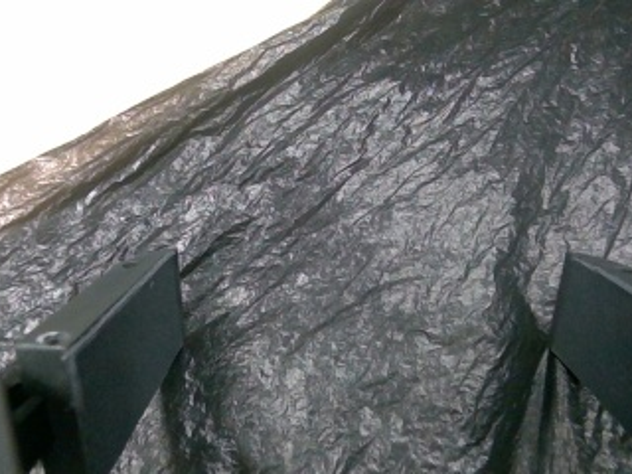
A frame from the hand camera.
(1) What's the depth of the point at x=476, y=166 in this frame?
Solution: Roughly 12.0 cm.
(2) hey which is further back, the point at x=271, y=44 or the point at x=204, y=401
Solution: The more distant is the point at x=271, y=44.
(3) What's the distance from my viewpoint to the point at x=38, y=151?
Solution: Around 12.5 cm.
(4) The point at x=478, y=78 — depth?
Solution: Maybe 14.3 cm.
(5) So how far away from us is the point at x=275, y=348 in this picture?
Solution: Approximately 9.5 cm.
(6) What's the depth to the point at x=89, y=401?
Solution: About 6.1 cm from the camera.
